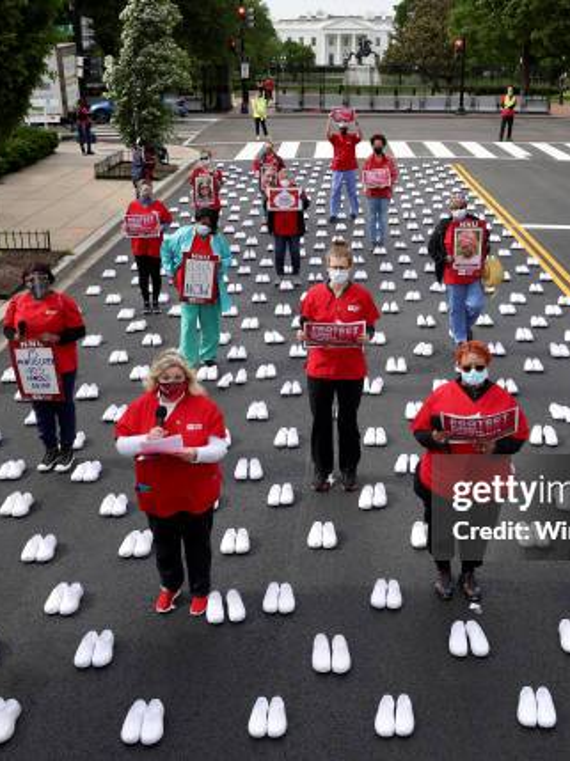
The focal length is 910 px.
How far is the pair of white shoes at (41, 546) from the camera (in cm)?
695.3
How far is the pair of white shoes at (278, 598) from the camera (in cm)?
635.2
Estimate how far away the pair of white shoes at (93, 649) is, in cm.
578.1
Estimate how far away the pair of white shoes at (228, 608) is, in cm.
624.0
